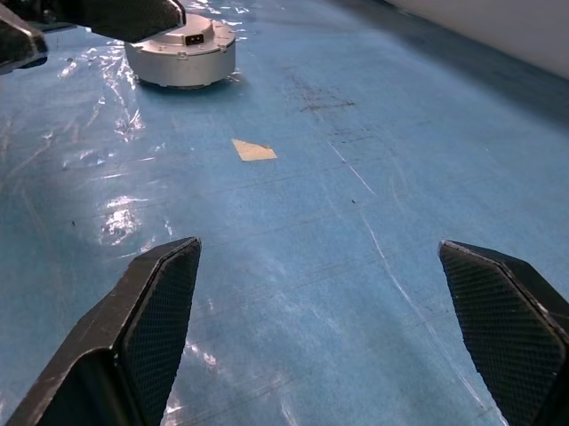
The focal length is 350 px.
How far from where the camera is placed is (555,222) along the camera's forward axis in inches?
8.70

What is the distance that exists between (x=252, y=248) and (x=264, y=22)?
41.1 cm

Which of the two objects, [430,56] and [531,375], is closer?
[531,375]

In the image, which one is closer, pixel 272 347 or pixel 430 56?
pixel 272 347

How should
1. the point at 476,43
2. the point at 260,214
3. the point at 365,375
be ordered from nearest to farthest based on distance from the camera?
the point at 365,375 → the point at 260,214 → the point at 476,43

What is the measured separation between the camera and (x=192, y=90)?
304mm

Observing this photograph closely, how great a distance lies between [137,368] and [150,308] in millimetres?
11

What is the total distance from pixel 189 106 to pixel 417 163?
0.183m

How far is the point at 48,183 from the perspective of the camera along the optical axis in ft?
0.658

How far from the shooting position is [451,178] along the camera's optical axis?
244mm

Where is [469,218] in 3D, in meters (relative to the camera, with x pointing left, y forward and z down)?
(-0.117, 0.215, 0.002)

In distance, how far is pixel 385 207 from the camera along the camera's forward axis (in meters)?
0.215

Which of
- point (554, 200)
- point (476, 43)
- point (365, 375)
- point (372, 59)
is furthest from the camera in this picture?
point (476, 43)

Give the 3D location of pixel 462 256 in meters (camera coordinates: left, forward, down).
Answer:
(-0.046, 0.089, 0.010)

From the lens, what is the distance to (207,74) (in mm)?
284

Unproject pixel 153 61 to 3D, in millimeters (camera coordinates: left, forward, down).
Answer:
(100, 273, -121)

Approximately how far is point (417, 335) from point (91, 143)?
0.745ft

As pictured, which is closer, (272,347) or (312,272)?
(272,347)

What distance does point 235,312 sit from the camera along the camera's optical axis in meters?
0.153

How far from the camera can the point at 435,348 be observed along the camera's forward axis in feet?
0.491

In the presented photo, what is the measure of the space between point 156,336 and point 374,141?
23.8 centimetres

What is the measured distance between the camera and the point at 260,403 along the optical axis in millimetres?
127

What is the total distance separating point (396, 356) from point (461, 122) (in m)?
0.247
